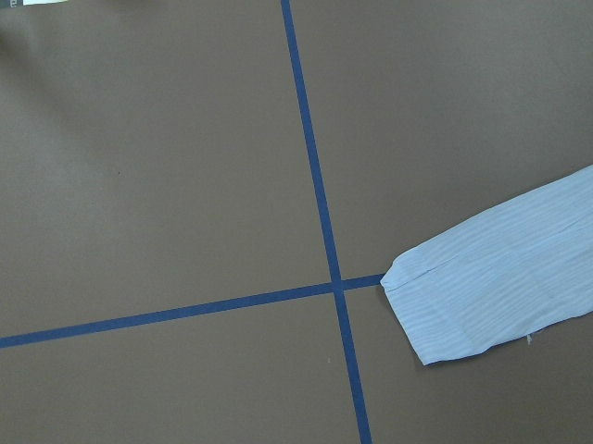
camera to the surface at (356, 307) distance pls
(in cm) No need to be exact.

42 cm.

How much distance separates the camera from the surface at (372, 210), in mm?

439 mm.

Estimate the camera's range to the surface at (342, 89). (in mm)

475 mm.

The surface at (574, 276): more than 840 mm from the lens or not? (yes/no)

No.

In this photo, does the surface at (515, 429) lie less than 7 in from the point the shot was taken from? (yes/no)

No.

